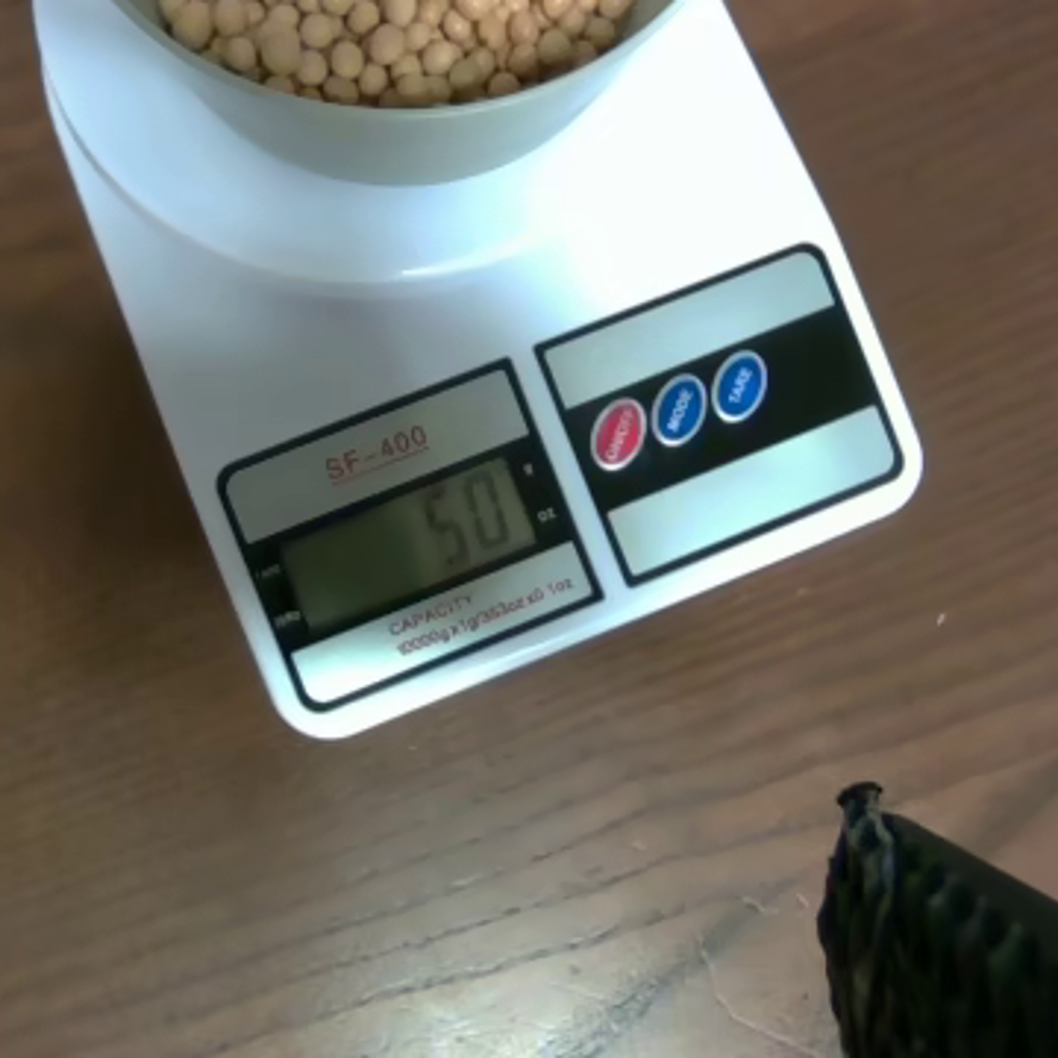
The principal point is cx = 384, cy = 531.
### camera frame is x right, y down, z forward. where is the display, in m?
(0.012, 0.000, 0.204)

